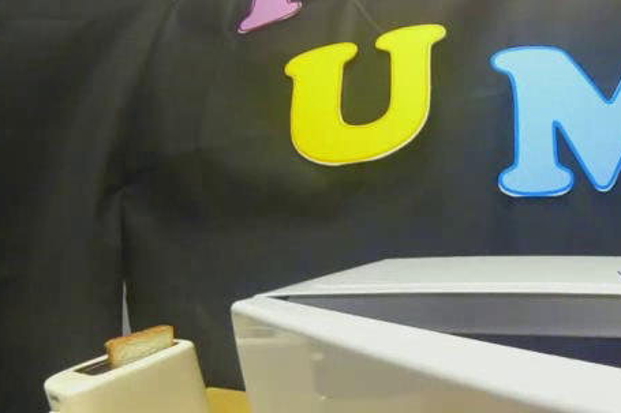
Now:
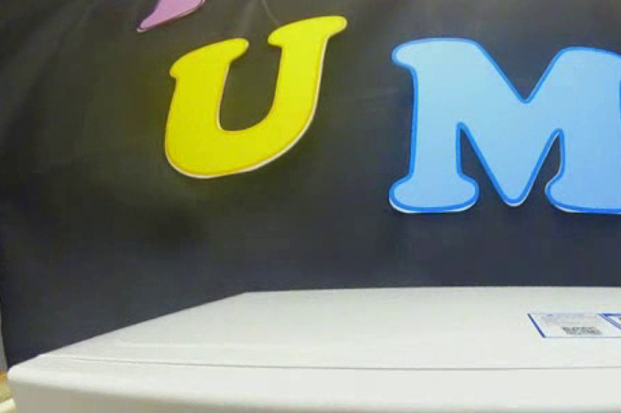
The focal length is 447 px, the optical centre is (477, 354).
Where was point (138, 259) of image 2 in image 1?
[271, 235]
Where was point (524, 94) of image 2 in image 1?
[608, 96]
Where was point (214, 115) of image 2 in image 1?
[336, 110]
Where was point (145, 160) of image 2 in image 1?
[272, 148]
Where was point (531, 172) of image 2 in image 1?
[617, 162]
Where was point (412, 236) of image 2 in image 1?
[519, 216]
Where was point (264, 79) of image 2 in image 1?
[378, 80]
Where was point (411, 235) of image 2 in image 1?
[518, 215]
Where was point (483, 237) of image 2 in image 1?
[579, 218]
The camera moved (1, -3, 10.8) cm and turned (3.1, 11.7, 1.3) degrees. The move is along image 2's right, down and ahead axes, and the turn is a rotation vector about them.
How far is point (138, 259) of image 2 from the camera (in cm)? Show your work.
Same point in image 1: (271, 235)
Lens distortion: too large to triangulate
Depth by eye ≈ 52.2 cm
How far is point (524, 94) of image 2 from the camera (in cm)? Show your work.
Same point in image 1: (608, 96)
Lens distortion: too large to triangulate
Depth by eye ≈ 50.4 cm
